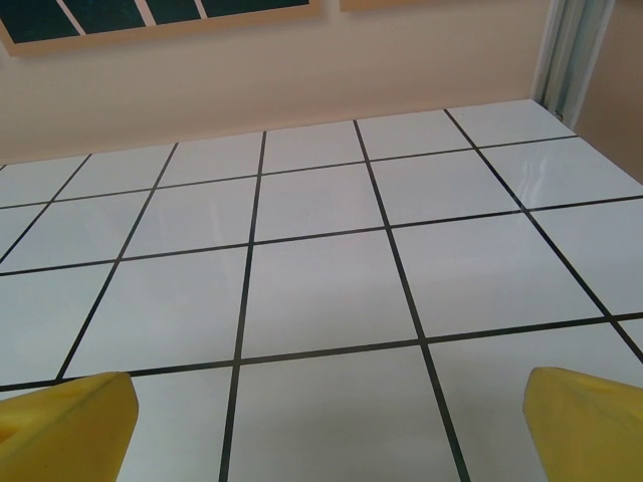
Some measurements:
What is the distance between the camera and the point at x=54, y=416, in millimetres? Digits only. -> 70
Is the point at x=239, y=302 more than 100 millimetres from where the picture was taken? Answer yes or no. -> yes
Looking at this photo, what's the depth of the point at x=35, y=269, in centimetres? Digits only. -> 29
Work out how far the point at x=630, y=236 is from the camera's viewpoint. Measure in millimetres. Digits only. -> 253
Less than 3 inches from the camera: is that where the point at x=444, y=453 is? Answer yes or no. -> no
